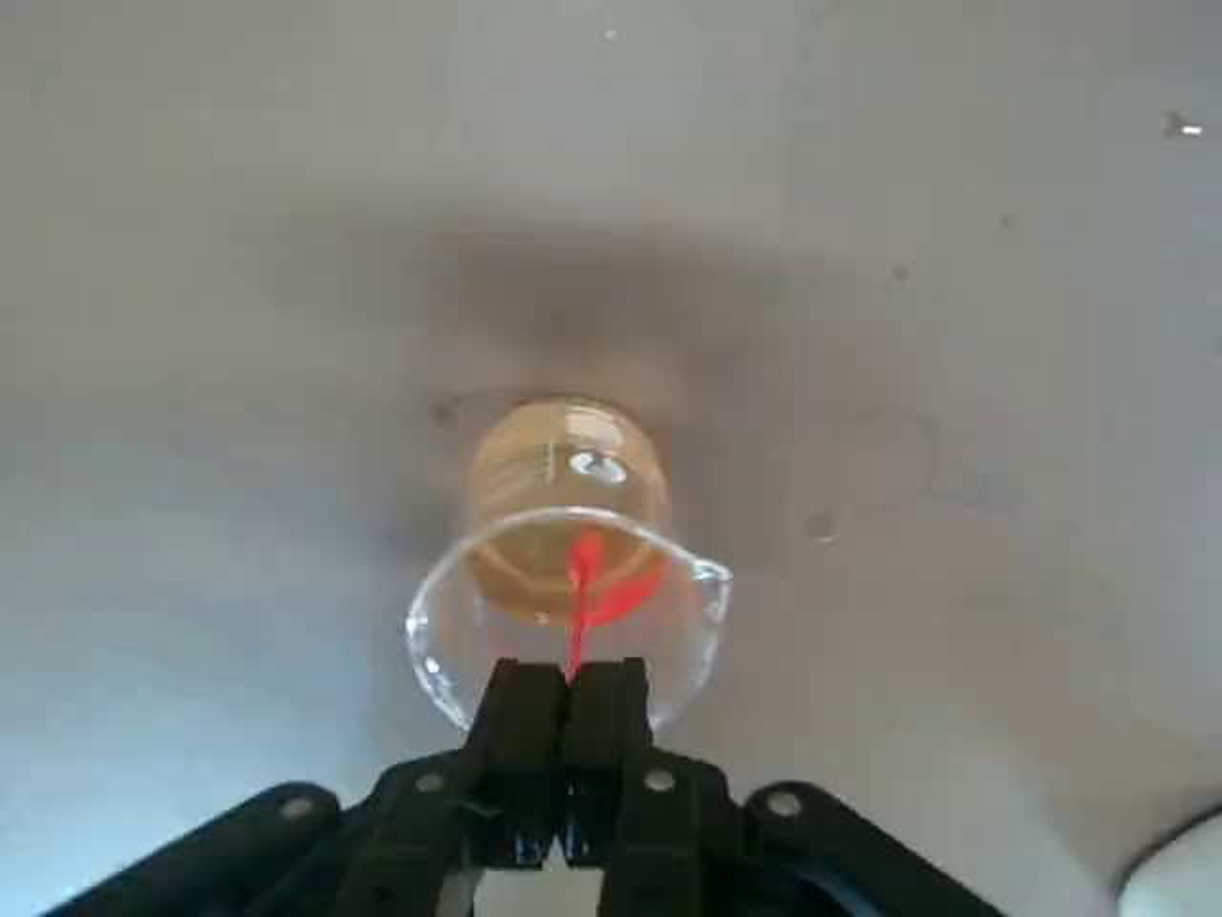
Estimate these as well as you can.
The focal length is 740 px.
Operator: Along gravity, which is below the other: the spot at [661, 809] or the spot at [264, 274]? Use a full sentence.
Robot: Of the spot at [661, 809] and the spot at [264, 274], the spot at [264, 274] is lower.
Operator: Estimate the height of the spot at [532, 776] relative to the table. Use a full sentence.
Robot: Measured up from the table, the spot at [532, 776] is at 0.170 meters.
